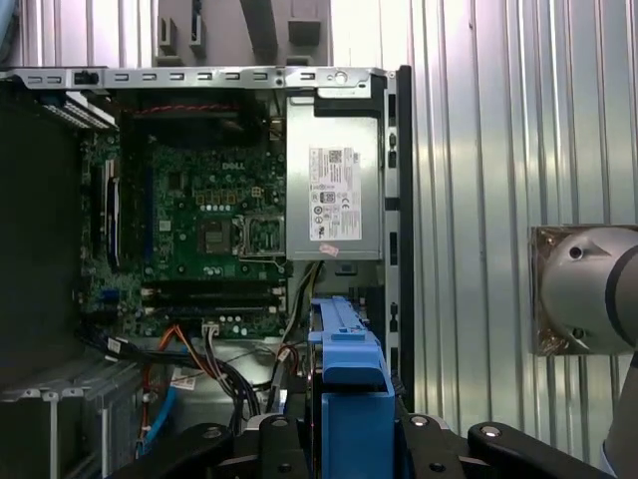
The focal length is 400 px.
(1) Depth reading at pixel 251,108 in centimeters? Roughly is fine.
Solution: about 35 centimetres
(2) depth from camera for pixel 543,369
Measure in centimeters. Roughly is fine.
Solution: about 49 centimetres
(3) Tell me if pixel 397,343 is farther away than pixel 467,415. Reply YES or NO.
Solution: NO
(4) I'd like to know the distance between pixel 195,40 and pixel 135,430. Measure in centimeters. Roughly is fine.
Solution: about 43 centimetres
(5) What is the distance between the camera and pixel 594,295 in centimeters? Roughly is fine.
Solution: about 41 centimetres
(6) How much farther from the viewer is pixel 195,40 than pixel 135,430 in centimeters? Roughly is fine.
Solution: about 7 centimetres
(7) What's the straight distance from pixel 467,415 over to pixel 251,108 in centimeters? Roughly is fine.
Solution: about 43 centimetres
